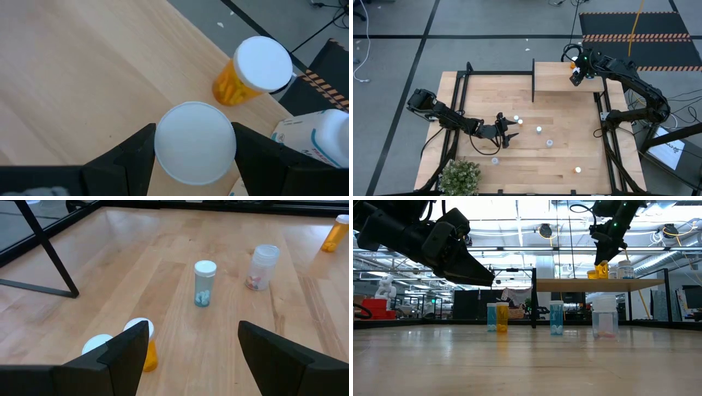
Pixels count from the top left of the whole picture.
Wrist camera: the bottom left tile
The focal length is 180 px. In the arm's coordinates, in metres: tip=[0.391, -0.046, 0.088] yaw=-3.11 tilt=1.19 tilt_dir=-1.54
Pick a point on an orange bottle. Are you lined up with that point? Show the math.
Orange bottle: at (333, 232)
Spot straight below the gripper: (186, 390)
Gap right in the picture ~ 0.274 m
Gap up in the picture ~ 0.245 m
Picture right, in the arm's axes = (cos(yaw), sin(yaw)) = (cos(-3.11), sin(-3.11)) = (-1.000, -0.032)
Picture up, in the arm's axes = (-sin(yaw), cos(yaw)) = (0.032, -1.000)
Move = gap right * picture right + gap up * picture up = 0.274 * (-1.000, -0.032) + 0.245 * (0.032, -1.000) = (-0.266, -0.254) m
Goal = tip + move = (0.391, -0.046) + (-0.266, -0.254) = (0.125, -0.300) m
Length of the move = sqrt((-0.266)**2 + (-0.254)**2) = 0.368 m
Lined up (within 0.02 m)? 0.368 >= 0.02, so no
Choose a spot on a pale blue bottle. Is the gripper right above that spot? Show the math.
Pale blue bottle: at (204, 282)
Spot straight below the gripper: (186, 390)
Gap right in the picture ~ 0.025 m
Gap up in the picture ~ 0.105 m
Picture right, in the arm's axes = (cos(yaw), sin(yaw)) = (cos(-3.11), sin(-3.11)) = (-1.000, -0.032)
Picture up, in the arm's axes = (-sin(yaw), cos(yaw)) = (0.032, -1.000)
Move = gap right * picture right + gap up * picture up = 0.025 * (-1.000, -0.032) + 0.105 * (0.032, -1.000) = (-0.022, -0.106) m
Goal = tip + move = (0.391, -0.046) + (-0.022, -0.106) = (0.369, -0.152) m
Length of the move = sqrt((-0.022)**2 + (-0.106)**2) = 0.108 m
Lined up (within 0.02 m)? 0.108 >= 0.02, so no
